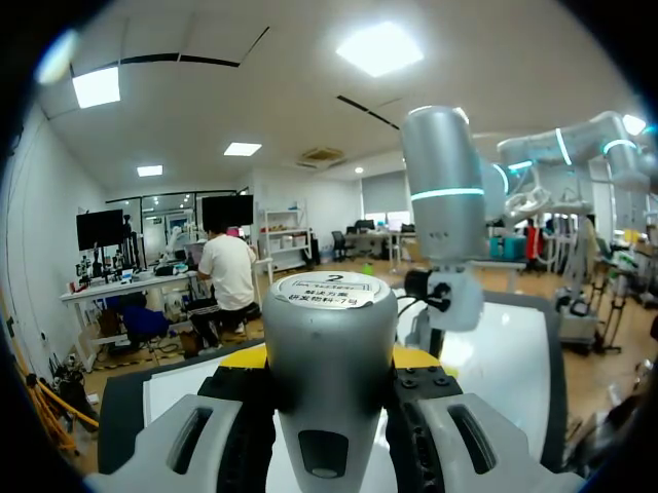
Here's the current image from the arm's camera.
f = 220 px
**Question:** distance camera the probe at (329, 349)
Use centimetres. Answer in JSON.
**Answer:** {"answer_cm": 6}

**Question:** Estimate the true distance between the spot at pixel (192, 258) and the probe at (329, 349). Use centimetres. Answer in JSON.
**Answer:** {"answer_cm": 222}

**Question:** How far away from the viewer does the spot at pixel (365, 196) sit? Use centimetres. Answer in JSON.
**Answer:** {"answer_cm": 616}

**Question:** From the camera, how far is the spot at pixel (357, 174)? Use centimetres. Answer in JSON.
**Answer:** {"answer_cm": 576}

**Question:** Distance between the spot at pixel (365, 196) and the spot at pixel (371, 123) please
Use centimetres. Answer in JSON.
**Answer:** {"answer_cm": 324}

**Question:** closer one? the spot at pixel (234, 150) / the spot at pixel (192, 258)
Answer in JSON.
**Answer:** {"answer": "spot at pixel (192, 258)"}

